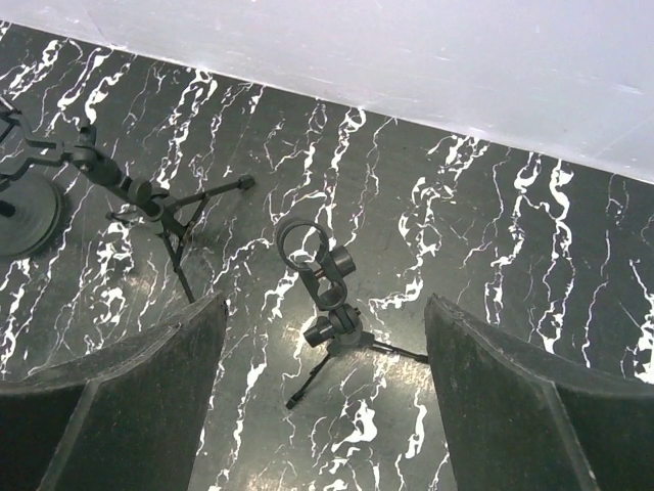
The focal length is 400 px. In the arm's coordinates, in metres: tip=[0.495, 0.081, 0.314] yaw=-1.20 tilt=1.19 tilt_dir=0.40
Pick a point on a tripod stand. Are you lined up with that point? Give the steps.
Tripod stand: pixel (341, 326)
Where the gripper would land if lowered vertically: (336, 334)
Gap right in the picture ≈ 0.004 m
Gap up in the picture ≈ 0.005 m
Picture right, in the arm's axes = (cos(yaw), sin(yaw)) = (cos(-1.20), sin(-1.20)) = (0.362, -0.932)
Picture up, in the arm's axes = (-sin(yaw), cos(yaw)) = (0.932, 0.362)
Move = gap right * picture right + gap up * picture up = 0.004 * (0.362, -0.932) + 0.005 * (0.932, 0.362) = (0.006, -0.002) m
Target = tip + move = (0.495, 0.081) + (0.006, -0.002) = (0.501, 0.079) m
Distance to move = sqrt(0.006^2 + (-0.002)^2) = 0.006 m
Lined up (within 0.02 m)? 0.006 < 0.02, so yes
